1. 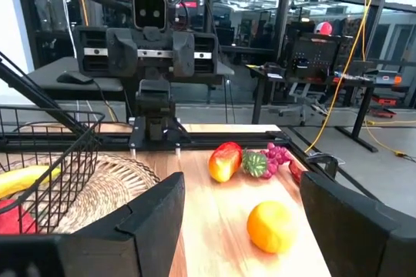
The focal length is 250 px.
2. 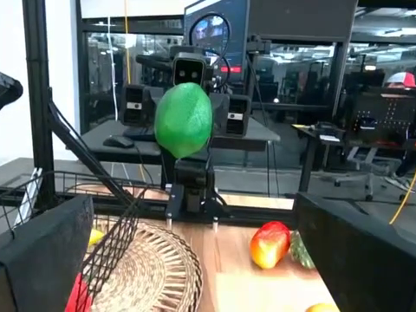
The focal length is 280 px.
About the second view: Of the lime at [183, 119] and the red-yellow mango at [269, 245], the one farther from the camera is the red-yellow mango.
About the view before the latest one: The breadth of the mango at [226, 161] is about 6.2 cm.
